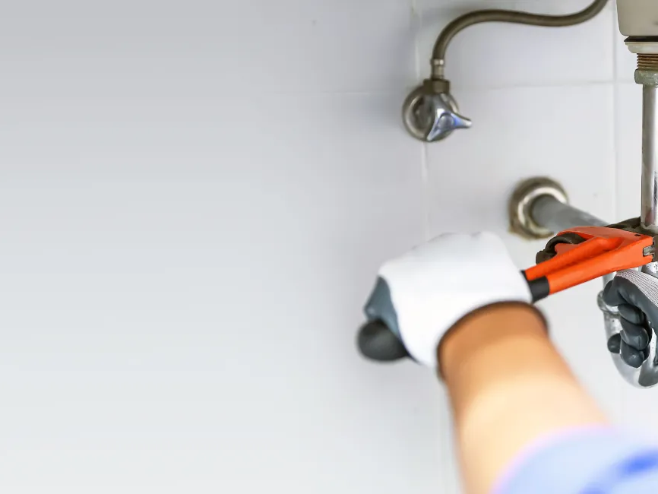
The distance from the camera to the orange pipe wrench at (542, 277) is 74.8 centimeters.
